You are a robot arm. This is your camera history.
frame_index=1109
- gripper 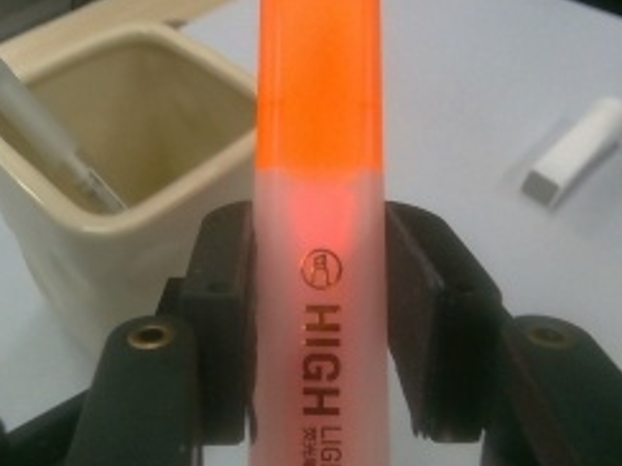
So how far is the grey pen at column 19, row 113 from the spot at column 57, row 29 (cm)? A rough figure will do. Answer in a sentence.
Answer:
Going straight from the grey pen at column 19, row 113 to the spot at column 57, row 29 covers 29 centimetres.
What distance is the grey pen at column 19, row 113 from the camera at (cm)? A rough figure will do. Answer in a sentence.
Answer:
In this image, the depth of the grey pen at column 19, row 113 is roughly 16 centimetres.
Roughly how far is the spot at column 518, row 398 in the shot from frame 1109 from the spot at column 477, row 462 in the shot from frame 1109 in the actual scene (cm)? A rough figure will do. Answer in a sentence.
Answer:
The distance of the spot at column 518, row 398 in the shot from frame 1109 from the spot at column 477, row 462 in the shot from frame 1109 is about 17 centimetres.
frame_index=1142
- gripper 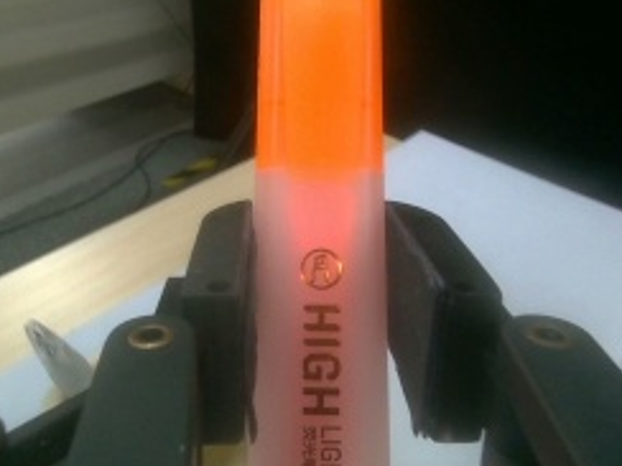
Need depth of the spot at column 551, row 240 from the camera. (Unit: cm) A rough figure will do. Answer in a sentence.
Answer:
In camera coordinates, the spot at column 551, row 240 has a depth of 44 centimetres.
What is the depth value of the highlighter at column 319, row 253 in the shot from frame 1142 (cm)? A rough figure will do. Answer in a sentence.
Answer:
From the lens, the highlighter at column 319, row 253 in the shot from frame 1142 is about 8 centimetres away.
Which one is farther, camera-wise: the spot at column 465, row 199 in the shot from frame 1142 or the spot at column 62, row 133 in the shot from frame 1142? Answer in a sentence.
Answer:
Of the two, the spot at column 465, row 199 in the shot from frame 1142 and the spot at column 62, row 133 in the shot from frame 1142, the farther is the spot at column 62, row 133 in the shot from frame 1142.
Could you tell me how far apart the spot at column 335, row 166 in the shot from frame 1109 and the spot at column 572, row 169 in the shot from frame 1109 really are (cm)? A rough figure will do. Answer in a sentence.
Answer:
From the spot at column 335, row 166 in the shot from frame 1109 to the spot at column 572, row 169 in the shot from frame 1109 it is 26 centimetres.
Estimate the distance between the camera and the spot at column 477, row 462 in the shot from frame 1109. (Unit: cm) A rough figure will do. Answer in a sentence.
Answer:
The spot at column 477, row 462 in the shot from frame 1109 has a depth from the camera of 22 centimetres.
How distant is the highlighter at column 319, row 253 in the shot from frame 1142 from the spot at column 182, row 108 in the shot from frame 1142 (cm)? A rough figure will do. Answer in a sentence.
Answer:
Going straight from the spot at column 182, row 108 in the shot from frame 1142 to the highlighter at column 319, row 253 in the shot from frame 1142 covers 208 centimetres.
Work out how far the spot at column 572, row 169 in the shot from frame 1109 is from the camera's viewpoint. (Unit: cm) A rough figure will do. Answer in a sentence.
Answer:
The distance from the camera to the spot at column 572, row 169 in the shot from frame 1109 is 30 centimetres.
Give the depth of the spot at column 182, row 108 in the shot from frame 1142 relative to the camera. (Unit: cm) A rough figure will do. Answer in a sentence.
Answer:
Along the camera's viewing axis, the spot at column 182, row 108 in the shot from frame 1142 is 205 centimetres out.
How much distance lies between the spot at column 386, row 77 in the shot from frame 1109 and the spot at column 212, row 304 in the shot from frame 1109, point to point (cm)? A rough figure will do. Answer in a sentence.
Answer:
The vector from the spot at column 386, row 77 in the shot from frame 1109 to the spot at column 212, row 304 in the shot from frame 1109 has a length of 33 centimetres.
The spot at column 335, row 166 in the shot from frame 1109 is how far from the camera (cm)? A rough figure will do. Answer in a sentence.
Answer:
The spot at column 335, row 166 in the shot from frame 1109 is at a depth of 8 centimetres.
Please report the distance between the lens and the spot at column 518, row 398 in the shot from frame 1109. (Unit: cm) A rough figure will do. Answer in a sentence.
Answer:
Seen from the camera, the spot at column 518, row 398 in the shot from frame 1109 lies at a depth of 7 centimetres.
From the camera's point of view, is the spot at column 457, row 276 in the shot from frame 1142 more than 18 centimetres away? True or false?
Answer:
False.
